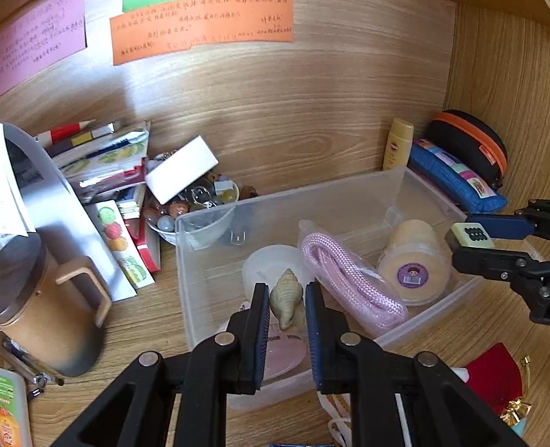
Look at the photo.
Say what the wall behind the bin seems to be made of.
wood or wood-look panel
Is the distance from the camera to the spot at pixel (297,146) smaller than the distance from the camera to the spot at pixel (161,137)? Answer yes or no.
no
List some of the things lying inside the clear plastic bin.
tape roll, bagged pink rope, white round item
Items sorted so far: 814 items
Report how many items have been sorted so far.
So far, 814 items have been sorted.
The white round tub at pixel (273,263) or the tan spiral seashell at pixel (286,302), farther from camera? Answer in a sentence.
The white round tub is more distant.
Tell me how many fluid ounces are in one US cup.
8 fluid ounces
Taking the cream tape roll at pixel (415,274) as the closer one, how much farther is the spot at pixel (230,309)? Answer in a sentence.
Depth difference is 3.3 cm.
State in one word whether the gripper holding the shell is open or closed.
closed
which one is more distant the spot at pixel (279,307) or the spot at pixel (248,239)
Tell me briefly.
The spot at pixel (248,239).
